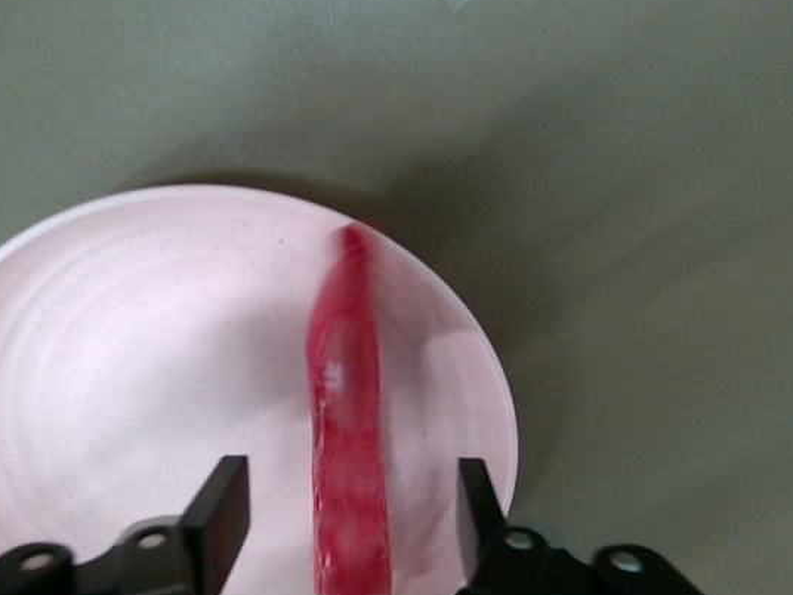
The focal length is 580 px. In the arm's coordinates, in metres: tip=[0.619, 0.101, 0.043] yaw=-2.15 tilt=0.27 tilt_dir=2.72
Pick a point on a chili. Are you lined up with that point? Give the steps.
Chili: pixel (342, 410)
Spot straight below the gripper: (354, 440)
Gap right in the image ≈ -0.003 m
Gap up in the image ≈ 0.012 m
Image right, in the arm's axes = (cos(yaw), sin(yaw)) = (cos(-2.15), sin(-2.15)) = (-0.547, -0.837)
Image up, in the arm's axes = (-sin(yaw), cos(yaw)) = (0.837, -0.547)
Move = gap right × image right + gap up × image up = -0.003 × (-0.547, -0.837) + 0.012 × (0.837, -0.547) = (0.012, -0.004) m
New position = tip + move = (0.619, 0.101) + (0.012, -0.004) = (0.631, 0.097) m
Distance to move = √(0.012² + (-0.004)²) = 0.013 m
Lined up (within 0.02 m)? 0.013 < 0.02, so yes
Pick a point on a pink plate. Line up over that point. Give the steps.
Pink plate: pixel (104, 381)
Spot straight below the gripper: (354, 440)
Gap right in the image ≈ -0.086 m
Gap up in the image ≈ 0.012 m
Image right, in the arm's axes = (cos(yaw), sin(yaw)) = (cos(-2.15), sin(-2.15)) = (-0.547, -0.837)
Image up, in the arm's axes = (-sin(yaw), cos(yaw)) = (0.837, -0.547)
Move = gap right × image right + gap up × image up = -0.086 × (-0.547, -0.837) + 0.012 × (0.837, -0.547) = (0.057, 0.065) m
New position = tip + move = (0.619, 0.101) + (0.057, 0.065) = (0.676, 0.166) m
Distance to move = √(0.057² + 0.065²) = 0.086 m
Lined up already (within 0.02 m)? 0.086 ≥ 0.02, so no
